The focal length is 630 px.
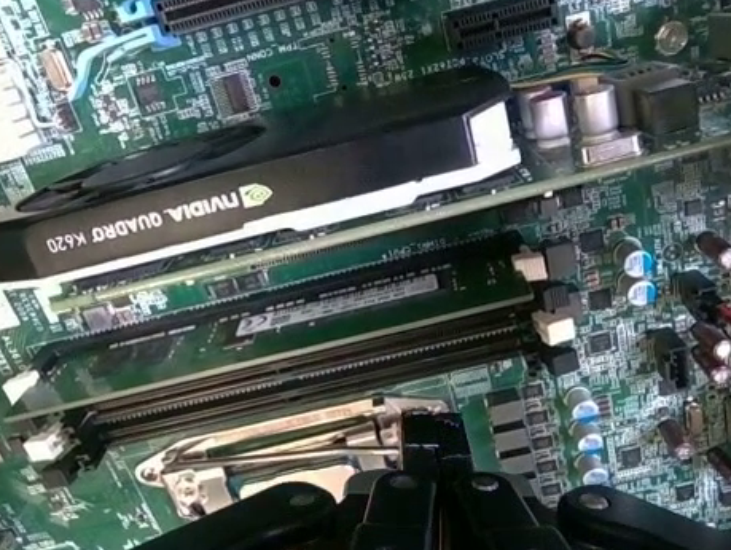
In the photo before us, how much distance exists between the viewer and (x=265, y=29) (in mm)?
151

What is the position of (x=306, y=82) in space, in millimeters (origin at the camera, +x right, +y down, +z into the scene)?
(-15, -49, 156)

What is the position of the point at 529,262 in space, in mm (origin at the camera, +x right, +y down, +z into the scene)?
(41, -3, 155)

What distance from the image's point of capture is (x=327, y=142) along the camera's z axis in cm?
9.3

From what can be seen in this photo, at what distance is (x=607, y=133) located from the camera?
0.331ft

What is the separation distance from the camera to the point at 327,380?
18.9cm

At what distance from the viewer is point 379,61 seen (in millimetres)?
154

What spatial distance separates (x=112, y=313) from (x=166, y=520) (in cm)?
7.9

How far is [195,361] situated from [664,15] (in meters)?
0.145

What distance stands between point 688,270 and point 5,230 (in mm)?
169

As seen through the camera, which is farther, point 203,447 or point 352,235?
point 203,447

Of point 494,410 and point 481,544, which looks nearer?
point 481,544

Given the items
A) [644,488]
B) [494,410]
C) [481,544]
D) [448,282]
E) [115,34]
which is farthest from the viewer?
[644,488]

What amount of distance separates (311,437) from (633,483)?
110mm

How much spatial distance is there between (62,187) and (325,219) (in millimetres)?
59

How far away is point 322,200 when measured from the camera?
3.76 inches

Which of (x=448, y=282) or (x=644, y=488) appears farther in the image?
(x=644, y=488)

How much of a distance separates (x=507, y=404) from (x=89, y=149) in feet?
0.450

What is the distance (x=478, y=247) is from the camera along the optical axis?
6.70 inches

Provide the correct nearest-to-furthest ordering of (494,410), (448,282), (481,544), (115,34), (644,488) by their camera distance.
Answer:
(481,544)
(115,34)
(448,282)
(494,410)
(644,488)

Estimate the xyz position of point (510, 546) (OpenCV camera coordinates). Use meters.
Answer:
(0.020, 0.037, 0.086)

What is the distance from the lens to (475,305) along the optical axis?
5.75 inches

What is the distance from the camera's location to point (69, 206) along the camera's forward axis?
0.099m
